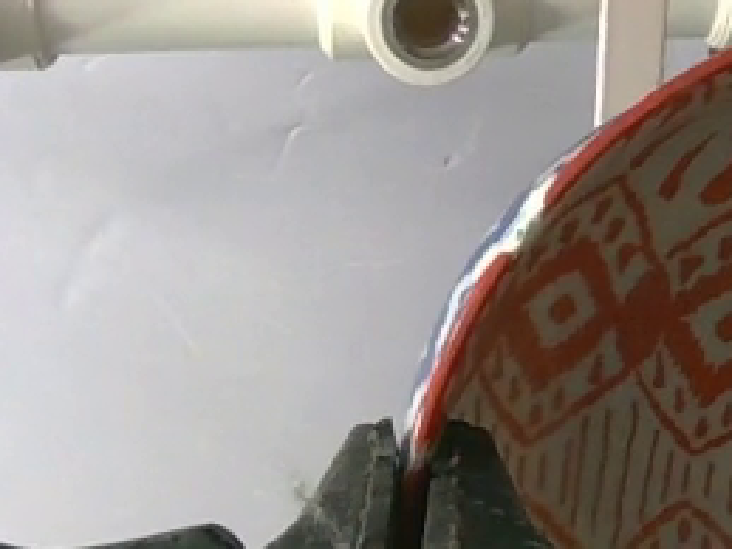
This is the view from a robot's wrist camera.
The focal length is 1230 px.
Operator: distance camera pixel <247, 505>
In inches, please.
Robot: 28.4 inches
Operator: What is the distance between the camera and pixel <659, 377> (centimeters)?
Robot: 16.8 centimeters
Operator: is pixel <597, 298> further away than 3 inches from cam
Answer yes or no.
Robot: Yes
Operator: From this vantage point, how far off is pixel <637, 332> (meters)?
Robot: 0.166 meters
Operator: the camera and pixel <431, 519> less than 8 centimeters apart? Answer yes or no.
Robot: No
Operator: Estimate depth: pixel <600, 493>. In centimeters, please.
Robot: 16.8 centimeters
